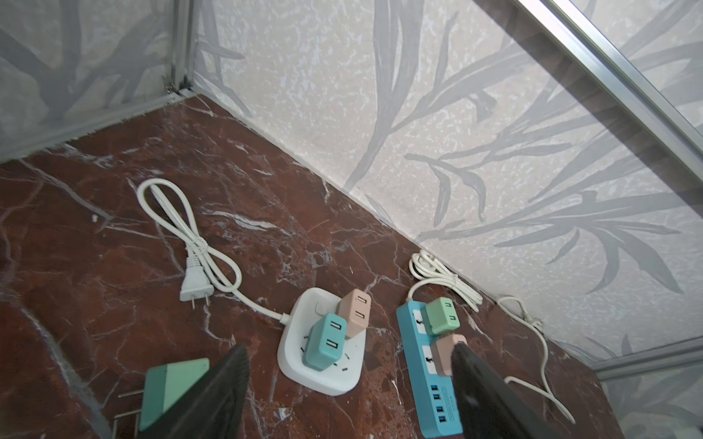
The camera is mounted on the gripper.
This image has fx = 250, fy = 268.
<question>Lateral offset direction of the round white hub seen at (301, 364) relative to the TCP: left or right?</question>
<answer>left</answer>
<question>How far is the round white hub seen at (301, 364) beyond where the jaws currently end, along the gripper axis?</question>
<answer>10.8 cm</answer>
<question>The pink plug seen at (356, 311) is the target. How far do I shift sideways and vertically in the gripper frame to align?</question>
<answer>right: 0.9 cm and down: 12.6 cm</answer>
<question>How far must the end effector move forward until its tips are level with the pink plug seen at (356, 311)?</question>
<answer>14.4 cm</answer>
